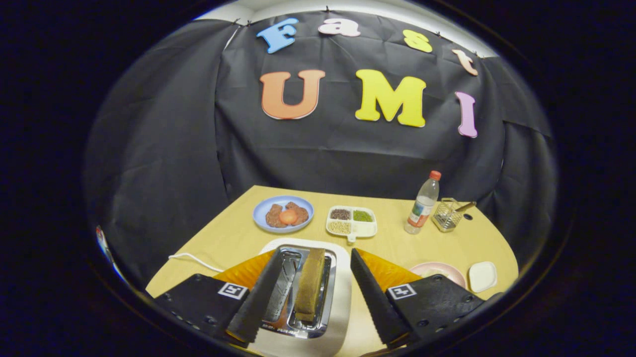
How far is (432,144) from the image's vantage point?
25.78 inches

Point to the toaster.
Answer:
(308,297)

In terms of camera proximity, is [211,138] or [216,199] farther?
[216,199]

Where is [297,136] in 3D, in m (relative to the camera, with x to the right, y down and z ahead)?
(-0.116, -0.243, 0.719)

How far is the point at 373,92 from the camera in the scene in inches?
24.08

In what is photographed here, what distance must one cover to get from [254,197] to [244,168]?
278 mm

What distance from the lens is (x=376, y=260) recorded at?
0.114 metres

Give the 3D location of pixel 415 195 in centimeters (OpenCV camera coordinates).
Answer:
(50.8, 9.1, 77.0)

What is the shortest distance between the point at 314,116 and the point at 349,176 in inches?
14.42

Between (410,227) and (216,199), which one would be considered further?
(216,199)

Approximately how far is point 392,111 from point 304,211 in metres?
0.640

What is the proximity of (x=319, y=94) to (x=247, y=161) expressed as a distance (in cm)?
53.1

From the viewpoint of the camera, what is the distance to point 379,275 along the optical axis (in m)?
0.088

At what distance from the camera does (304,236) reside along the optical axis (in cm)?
42.5

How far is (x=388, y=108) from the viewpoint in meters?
0.635

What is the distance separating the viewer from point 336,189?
0.801m

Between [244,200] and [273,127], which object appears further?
[273,127]

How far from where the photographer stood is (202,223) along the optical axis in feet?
2.110
